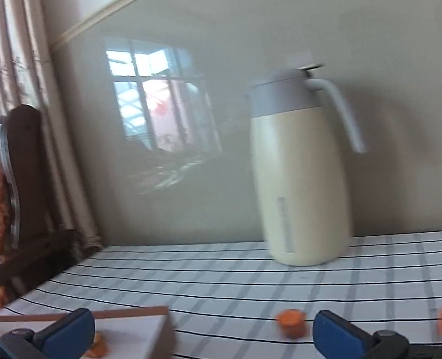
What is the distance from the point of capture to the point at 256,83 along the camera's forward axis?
45.6 centimetres

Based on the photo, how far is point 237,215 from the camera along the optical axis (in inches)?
25.65

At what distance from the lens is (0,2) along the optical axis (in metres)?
0.745

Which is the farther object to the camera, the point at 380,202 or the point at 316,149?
the point at 380,202

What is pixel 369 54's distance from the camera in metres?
0.490

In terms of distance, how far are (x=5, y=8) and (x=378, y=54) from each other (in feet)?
3.121

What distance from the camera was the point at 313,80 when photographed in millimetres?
433

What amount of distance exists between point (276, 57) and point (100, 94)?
0.416 m

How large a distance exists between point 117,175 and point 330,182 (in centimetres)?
50.9

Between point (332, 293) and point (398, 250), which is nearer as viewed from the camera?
point (332, 293)

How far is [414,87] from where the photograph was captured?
0.468 m

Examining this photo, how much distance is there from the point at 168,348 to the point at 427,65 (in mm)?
542

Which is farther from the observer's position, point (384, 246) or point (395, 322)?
point (384, 246)

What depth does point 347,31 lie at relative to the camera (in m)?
0.498

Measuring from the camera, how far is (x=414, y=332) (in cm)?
25.7

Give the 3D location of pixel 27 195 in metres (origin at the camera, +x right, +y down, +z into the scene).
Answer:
(-0.456, 0.024, 0.712)

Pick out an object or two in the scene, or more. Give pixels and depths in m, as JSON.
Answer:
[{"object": "tray", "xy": [133, 343], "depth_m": 0.329}, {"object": "grey lid", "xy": [284, 96], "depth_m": 0.439}]

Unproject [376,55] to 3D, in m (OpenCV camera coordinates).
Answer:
(0.249, -0.208, 0.485)
